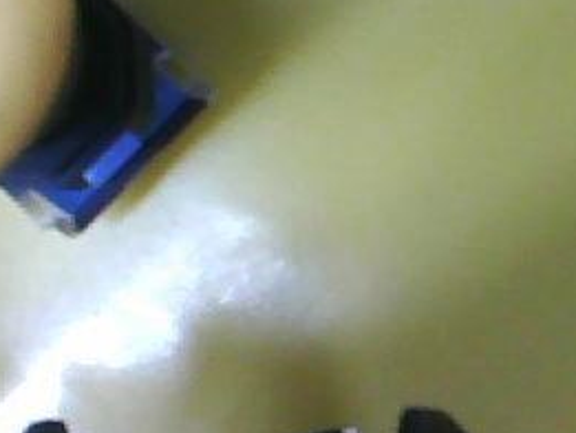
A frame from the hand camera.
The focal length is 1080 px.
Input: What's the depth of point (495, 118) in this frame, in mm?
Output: 165 mm.
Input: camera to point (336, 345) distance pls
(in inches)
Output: 6.6 in.
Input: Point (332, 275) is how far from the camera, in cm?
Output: 16.7 cm.
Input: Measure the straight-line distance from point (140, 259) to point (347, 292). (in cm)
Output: 3.3 cm.
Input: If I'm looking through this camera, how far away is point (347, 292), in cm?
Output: 16.7 cm.
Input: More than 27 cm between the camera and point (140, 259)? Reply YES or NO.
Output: NO.
